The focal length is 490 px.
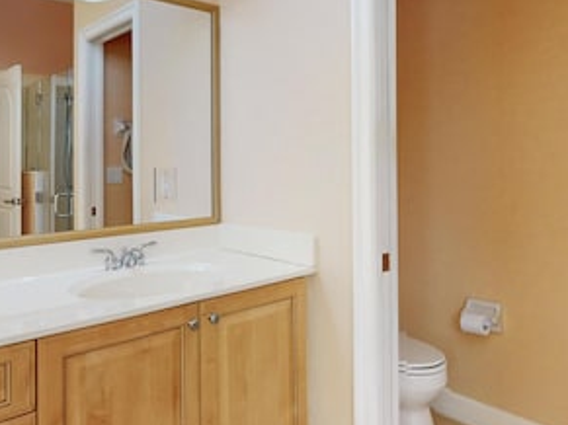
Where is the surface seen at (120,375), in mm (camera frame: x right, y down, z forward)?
(-412, 398, 1272)

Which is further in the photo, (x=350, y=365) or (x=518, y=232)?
(x=518, y=232)

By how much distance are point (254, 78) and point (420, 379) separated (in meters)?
1.29

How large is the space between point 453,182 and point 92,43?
1.69 meters

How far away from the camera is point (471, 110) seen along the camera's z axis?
7.36 feet

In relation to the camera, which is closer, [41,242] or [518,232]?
[41,242]

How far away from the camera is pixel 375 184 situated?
1504 millimetres

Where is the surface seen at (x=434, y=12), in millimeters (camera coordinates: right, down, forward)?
(726, -978, 2318)

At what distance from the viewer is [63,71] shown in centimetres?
169

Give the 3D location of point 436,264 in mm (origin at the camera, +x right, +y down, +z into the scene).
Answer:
(733, 237, 2454)

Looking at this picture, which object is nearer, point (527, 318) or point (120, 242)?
point (120, 242)

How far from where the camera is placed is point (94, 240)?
1.76 m

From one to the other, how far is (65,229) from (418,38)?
184 centimetres

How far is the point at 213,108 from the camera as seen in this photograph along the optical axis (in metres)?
2.00

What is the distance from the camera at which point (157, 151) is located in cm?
194

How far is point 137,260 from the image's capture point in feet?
5.87

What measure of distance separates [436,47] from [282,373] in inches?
65.1

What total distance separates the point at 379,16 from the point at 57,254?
1302 mm

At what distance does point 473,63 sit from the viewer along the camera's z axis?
2.21 metres

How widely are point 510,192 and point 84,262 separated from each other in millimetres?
1743

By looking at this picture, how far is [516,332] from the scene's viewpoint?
219 cm
